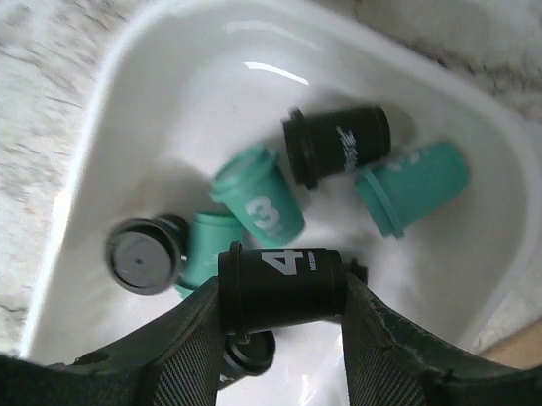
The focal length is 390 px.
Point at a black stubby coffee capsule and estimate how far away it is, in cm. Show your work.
Location: (329, 144)
Endpoints: (288, 151), (389, 134)
Size in pixels = √((389 − 288)² + (151 − 134)²) = 102 px
True size ≈ 4.4 cm
Depth = focal length × true size ÷ size in pixels = 390 × 4.4 ÷ 102 = 16.8 cm
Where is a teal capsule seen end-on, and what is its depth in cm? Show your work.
Location: (252, 185)
Endpoints: (231, 161), (301, 231)
Size in pixels = √((301 − 231)² + (231 − 161)²) = 99 px
True size ≈ 4.5 cm
Depth = focal length × true size ÷ size in pixels = 390 × 4.5 ÷ 99 = 17.7 cm
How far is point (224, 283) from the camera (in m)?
0.13
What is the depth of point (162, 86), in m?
0.16
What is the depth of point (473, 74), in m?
0.18
